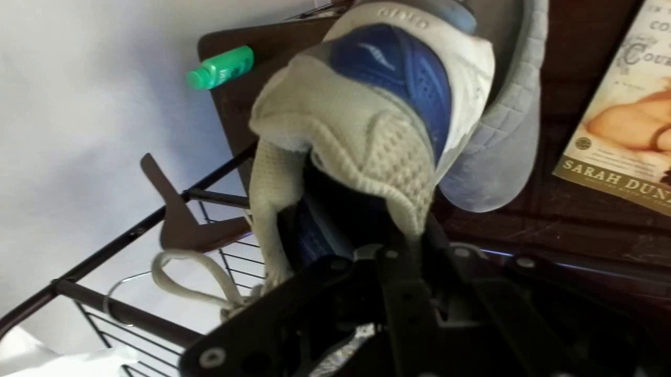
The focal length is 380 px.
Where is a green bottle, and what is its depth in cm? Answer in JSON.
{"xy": [227, 66], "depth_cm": 48.4}
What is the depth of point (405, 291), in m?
0.098
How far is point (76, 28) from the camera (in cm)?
63.7
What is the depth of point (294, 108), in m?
0.135
